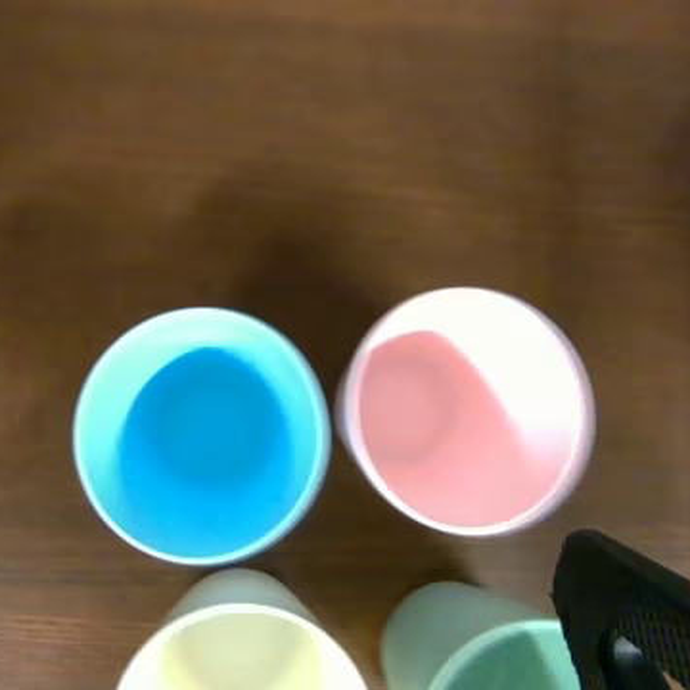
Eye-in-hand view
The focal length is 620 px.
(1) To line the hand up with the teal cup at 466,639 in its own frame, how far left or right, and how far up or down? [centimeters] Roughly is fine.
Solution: Right by 6 centimeters, down by 9 centimeters.
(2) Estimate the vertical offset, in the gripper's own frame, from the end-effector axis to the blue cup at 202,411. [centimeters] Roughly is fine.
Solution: Down by 8 centimeters.
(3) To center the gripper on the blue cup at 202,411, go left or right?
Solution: Left.
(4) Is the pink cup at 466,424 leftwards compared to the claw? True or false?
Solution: False.
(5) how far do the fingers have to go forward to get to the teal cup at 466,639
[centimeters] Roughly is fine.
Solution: 6 centimeters.
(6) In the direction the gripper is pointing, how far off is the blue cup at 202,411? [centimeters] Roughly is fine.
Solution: 17 centimeters.
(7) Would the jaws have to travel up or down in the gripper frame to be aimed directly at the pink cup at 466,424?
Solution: Down.
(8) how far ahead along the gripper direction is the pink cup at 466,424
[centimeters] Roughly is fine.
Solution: 16 centimeters.
